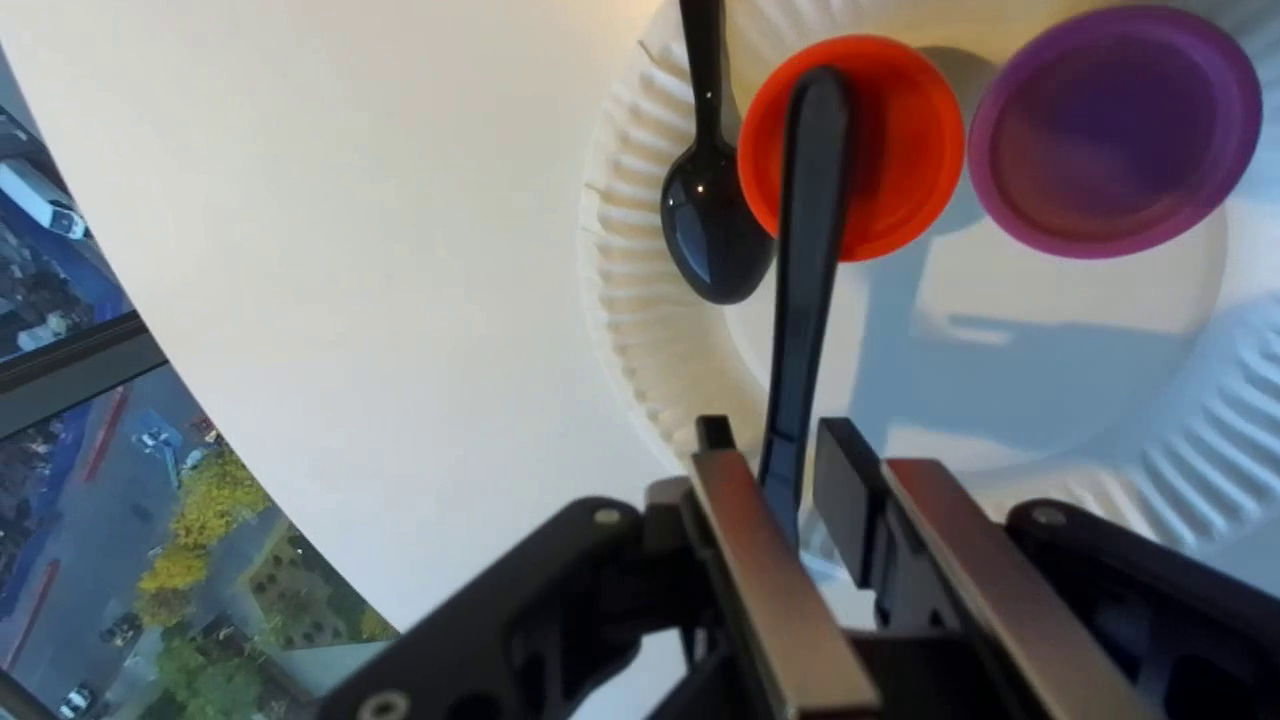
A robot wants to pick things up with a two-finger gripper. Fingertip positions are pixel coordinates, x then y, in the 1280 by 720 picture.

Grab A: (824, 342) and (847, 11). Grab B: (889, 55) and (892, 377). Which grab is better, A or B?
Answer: A

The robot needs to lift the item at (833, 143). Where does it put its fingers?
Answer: [[736, 190], [901, 199]]

